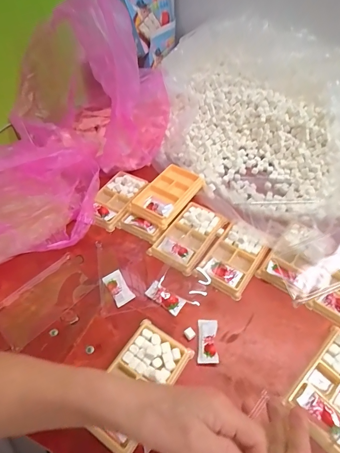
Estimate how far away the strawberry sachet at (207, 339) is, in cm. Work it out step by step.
Edge pixels: (208, 319), (207, 364)
Real size ≈ 5.9 cm
Size in the image = √((208 - 207)² + (364 - 319)²) = 45 px
Focal length ≈ 300 px
Distance from the camera = focal length × real size / size in the image = 300 × 5.9 / 45 = 39.3 cm
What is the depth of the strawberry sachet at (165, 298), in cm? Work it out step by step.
Edge pixels: (150, 286), (181, 309)
Real size ≈ 5.7 cm
Size in the image = √((181 - 150)² + (309 - 286)²) = 39 px
Distance from the camera = focal length × real size / size in the image = 300 × 5.7 / 39 = 43.8 cm
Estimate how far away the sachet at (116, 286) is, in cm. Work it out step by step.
Edge pixels: (109, 273), (126, 303)
Real size ≈ 5.1 cm
Size in the image = √((126 - 109)² + (303 - 273)²) = 34 px
Distance from the camera = focal length × real size / size in the image = 300 × 5.1 / 34 = 45.0 cm
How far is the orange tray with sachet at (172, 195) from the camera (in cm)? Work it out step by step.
Edge pixels: (187, 170), (145, 218)
Real size ≈ 11.8 cm
Size in the image = √((187 - 145)² + (218 - 170)²) = 64 px
Distance from the camera = focal length × real size / size in the image = 300 × 11.8 / 64 = 55.3 cm
